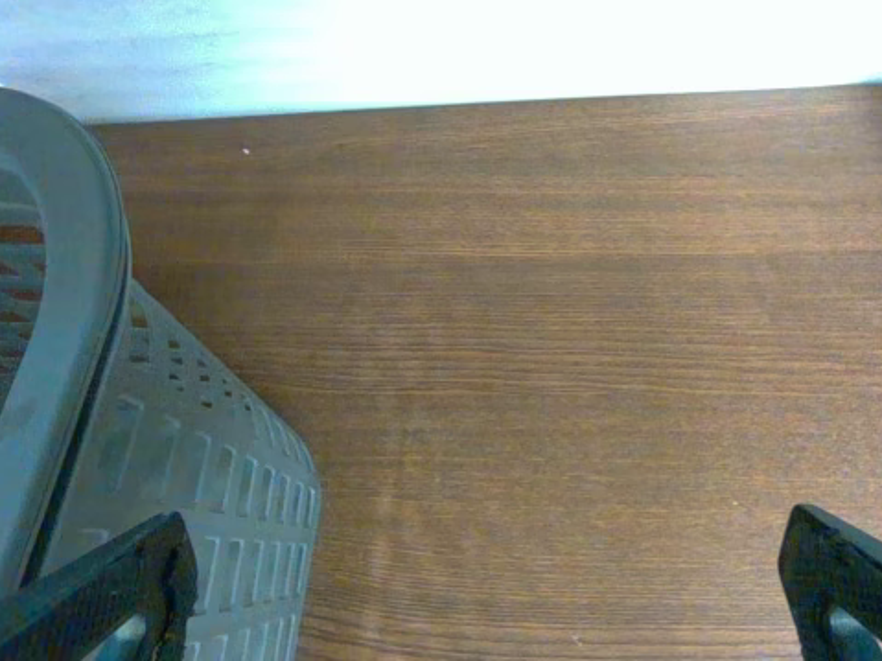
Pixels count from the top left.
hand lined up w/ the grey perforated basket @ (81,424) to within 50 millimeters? no
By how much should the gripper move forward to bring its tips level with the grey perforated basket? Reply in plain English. In the gripper's forward direction, the gap from the tips to the grey perforated basket measures 44 millimeters.
